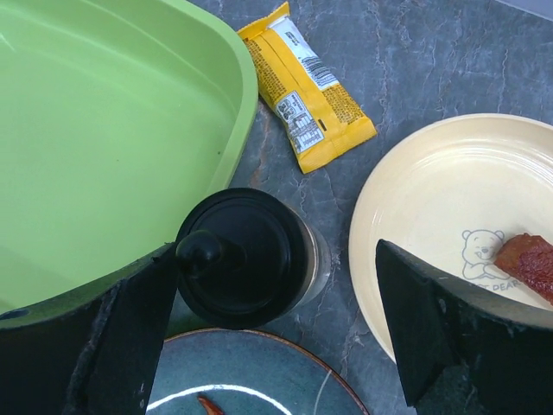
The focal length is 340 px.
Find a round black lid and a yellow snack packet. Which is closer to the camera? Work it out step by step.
Round black lid: pixel (240, 248), depth ≈ 11.2 cm
Yellow snack packet: pixel (325, 123), depth ≈ 25.5 cm
Comparison: 11.2 < 25.5
Closer to the camera: round black lid
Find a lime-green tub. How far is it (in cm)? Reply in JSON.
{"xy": [130, 95], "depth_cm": 28.7}
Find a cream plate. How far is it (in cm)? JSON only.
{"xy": [465, 185], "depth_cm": 25.2}
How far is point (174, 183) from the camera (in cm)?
26.9
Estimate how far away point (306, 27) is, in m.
0.294
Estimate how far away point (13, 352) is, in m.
0.058
